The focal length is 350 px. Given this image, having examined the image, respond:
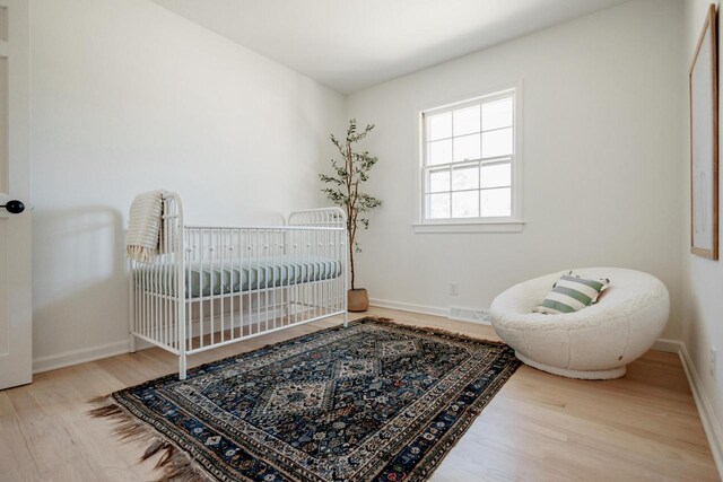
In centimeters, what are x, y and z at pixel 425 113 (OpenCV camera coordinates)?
(63, -127, 347)

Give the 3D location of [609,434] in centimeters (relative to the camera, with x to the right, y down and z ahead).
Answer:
(94, 73, 133)

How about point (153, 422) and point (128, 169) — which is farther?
point (128, 169)

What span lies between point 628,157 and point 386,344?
2107 millimetres

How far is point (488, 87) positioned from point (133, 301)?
126 inches

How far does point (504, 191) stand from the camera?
118 inches

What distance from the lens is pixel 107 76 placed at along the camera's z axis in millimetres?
2219

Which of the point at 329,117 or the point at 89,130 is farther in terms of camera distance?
the point at 329,117

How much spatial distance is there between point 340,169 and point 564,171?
6.82 ft

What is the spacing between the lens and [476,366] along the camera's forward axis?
1.99 meters

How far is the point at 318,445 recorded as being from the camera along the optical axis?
1.24 m

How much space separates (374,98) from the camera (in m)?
3.79

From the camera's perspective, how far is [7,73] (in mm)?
1732

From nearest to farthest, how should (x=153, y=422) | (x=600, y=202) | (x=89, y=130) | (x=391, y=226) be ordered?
(x=153, y=422) → (x=89, y=130) → (x=600, y=202) → (x=391, y=226)

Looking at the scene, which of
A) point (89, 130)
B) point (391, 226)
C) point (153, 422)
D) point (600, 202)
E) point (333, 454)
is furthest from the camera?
point (391, 226)

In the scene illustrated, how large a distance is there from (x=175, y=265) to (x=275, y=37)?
207 centimetres

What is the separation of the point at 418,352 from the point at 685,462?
4.18ft

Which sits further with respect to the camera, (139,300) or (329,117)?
(329,117)

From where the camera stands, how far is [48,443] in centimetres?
127

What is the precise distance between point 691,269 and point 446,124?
85.7 inches

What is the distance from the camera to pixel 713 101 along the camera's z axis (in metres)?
1.37

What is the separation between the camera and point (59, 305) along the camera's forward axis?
204cm

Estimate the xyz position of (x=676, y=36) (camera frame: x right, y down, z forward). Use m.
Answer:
(2.04, -1.32, 2.27)
